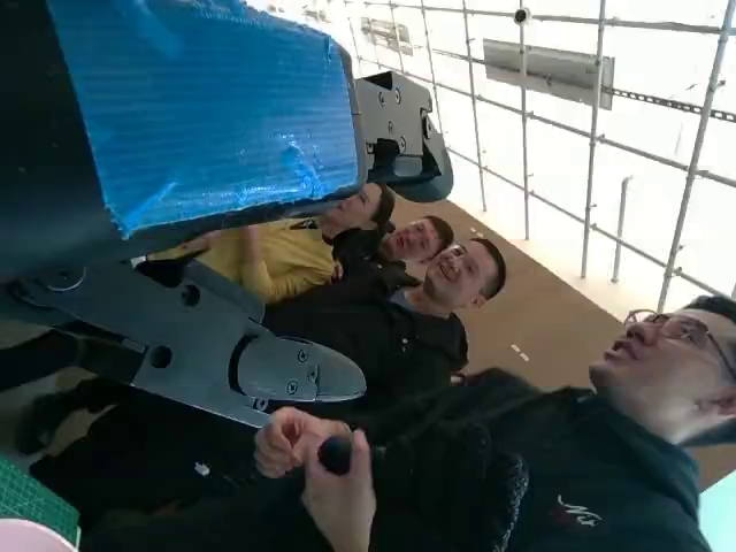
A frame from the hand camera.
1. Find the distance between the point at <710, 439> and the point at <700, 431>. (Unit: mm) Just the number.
23
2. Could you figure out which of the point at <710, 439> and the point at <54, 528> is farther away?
point at <710, 439>
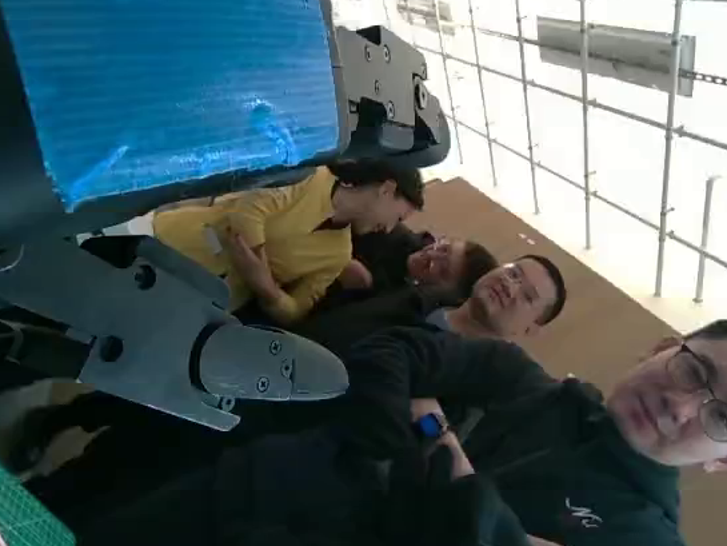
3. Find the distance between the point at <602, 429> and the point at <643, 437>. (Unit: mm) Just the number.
52
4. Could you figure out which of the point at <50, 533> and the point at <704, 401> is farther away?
point at <704, 401>
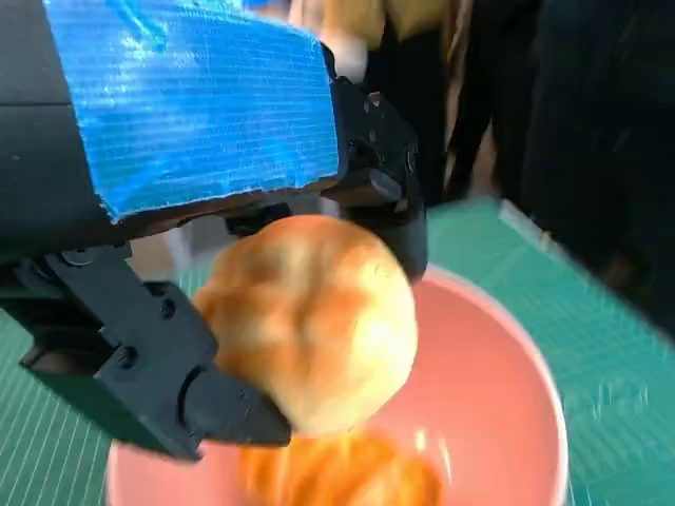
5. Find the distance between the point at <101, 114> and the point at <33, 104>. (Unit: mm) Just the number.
7
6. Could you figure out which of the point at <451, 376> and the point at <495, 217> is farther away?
point at <495, 217>
